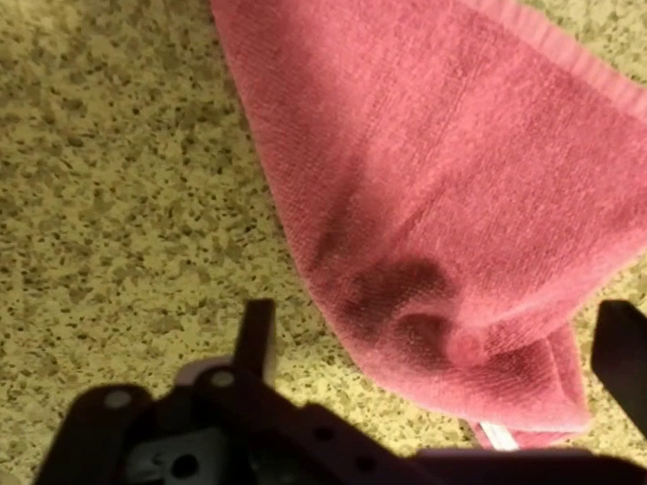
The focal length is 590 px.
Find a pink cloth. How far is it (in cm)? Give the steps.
Location: (484, 169)
Endpoints: (323, 312), (525, 6)
Apparent span = √((525 - 323)² + (312 - 6)²) = 367 px
Real span ≈ 15.3 cm
Depth = focal length × real span / apparent span = 590 × 15.3 / 367 = 24.6 cm
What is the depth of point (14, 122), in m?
0.23
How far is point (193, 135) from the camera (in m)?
0.24
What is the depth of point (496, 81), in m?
0.25
